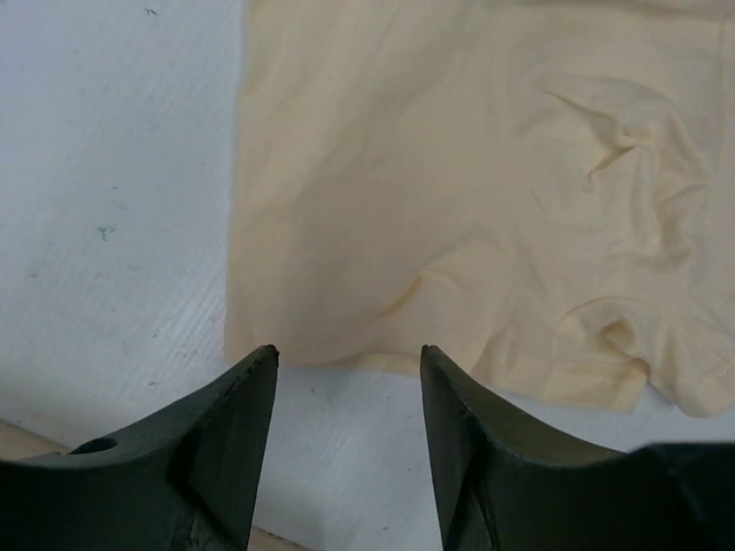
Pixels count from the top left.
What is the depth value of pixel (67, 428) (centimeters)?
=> From where the picture was taken, pixel (67, 428) is about 18.8 cm away.
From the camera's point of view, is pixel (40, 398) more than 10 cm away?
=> Yes
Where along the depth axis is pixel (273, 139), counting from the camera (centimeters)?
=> The distance between the lens and pixel (273, 139) is 17.9 cm.
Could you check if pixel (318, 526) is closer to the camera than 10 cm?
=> No
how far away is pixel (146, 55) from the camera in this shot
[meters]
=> Pixel (146, 55) lies at roughly 0.169 m from the camera.
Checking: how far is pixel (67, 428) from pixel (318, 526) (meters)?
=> Straight-line distance, pixel (67, 428) to pixel (318, 526): 0.119 m.
